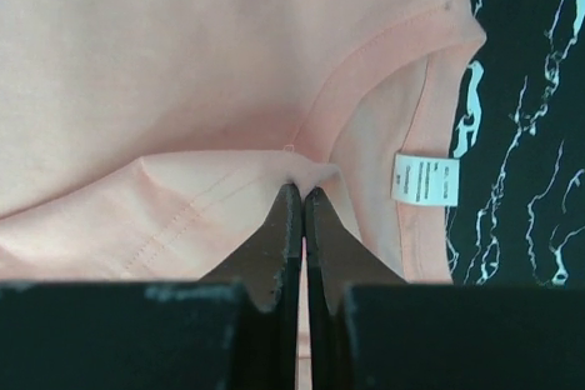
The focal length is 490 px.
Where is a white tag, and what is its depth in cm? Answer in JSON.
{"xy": [424, 181], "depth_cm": 25.1}
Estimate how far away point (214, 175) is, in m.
0.208
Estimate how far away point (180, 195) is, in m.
0.213
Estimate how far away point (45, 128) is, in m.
0.213
